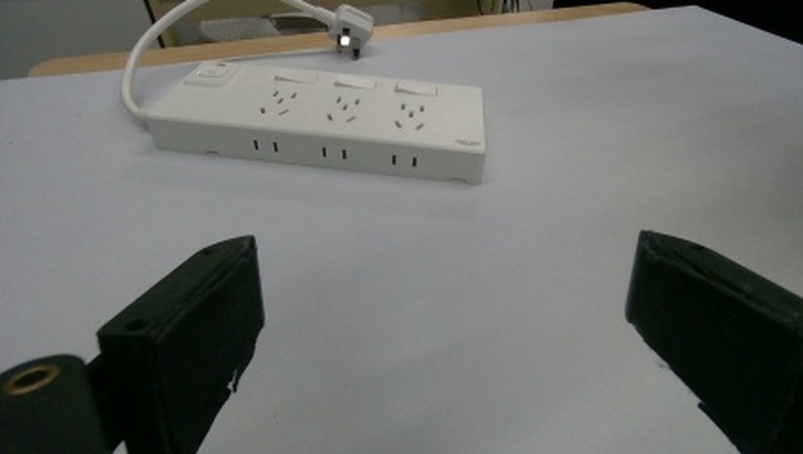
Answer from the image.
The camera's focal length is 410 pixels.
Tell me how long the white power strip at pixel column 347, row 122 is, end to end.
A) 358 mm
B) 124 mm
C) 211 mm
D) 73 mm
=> C
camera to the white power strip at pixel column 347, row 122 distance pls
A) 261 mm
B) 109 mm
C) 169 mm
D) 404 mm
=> A
